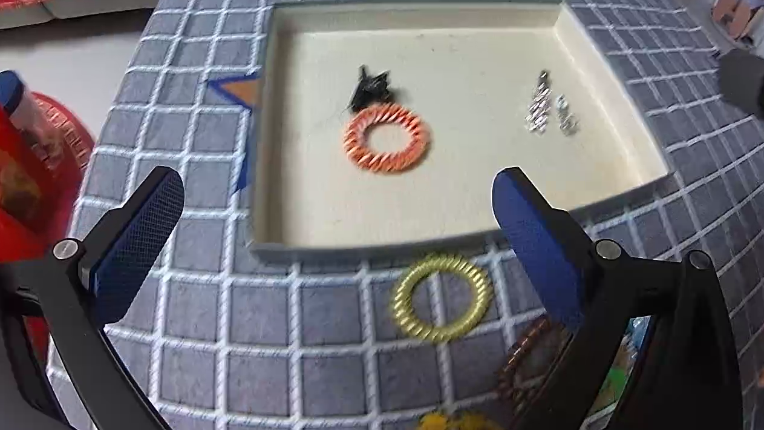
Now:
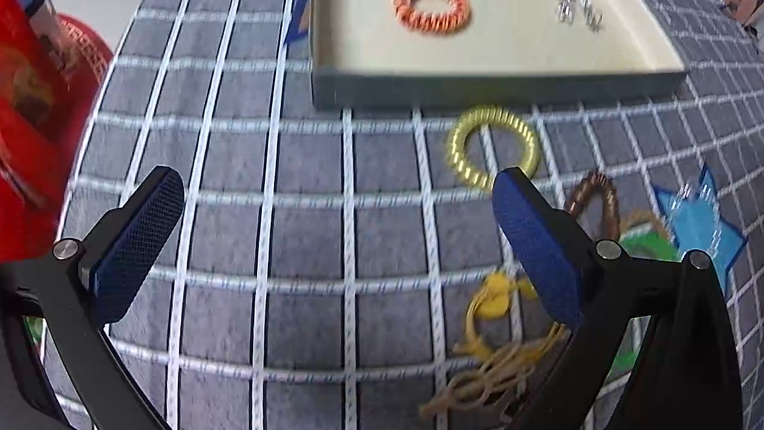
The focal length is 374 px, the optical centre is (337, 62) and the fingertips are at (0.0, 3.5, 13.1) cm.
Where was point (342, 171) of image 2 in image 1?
[287, 325]
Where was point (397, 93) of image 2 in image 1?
[338, 257]
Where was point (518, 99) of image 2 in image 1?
[472, 242]
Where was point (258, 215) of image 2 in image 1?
[214, 360]
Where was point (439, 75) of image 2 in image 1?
[384, 244]
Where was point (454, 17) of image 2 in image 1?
[410, 152]
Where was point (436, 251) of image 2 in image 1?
[376, 394]
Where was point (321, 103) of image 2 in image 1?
[268, 259]
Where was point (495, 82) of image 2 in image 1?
[445, 241]
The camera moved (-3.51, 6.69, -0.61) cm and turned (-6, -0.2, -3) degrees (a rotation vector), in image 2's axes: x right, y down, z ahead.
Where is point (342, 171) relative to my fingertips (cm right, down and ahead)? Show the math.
In image 1: (287, 325)
Lens distortion: too large to triangulate
Depth ~ 18.6 cm
Right of the camera ~ 0.2 cm
Down from the camera ~ 5.6 cm
Offset = (right, down, depth) - fingertips = (0.2, 5.6, 18.6) - (0.0, 3.5, 13.1) = (0.2, 2.1, 5.5) cm
Would closing now pinch that exact spot? no
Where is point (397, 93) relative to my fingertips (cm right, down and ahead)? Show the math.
In image 1: (338, 257)
Lens distortion: too large to triangulate
Depth ~ 19.4 cm
Right of the camera = (x - centre x) * depth / focal length = (397 - 337) * 19.4 / 374 = 3.1 cm
Down from the camera = (y - centre y) * depth / focal length = (93 - 62) * 19.4 / 374 = 1.6 cm
Offset = (right, down, depth) - fingertips = (3.1, 1.6, 19.4) - (0.0, 3.5, 13.1) = (3.1, -1.9, 6.3) cm
Would closing now pinch that exact spot? no
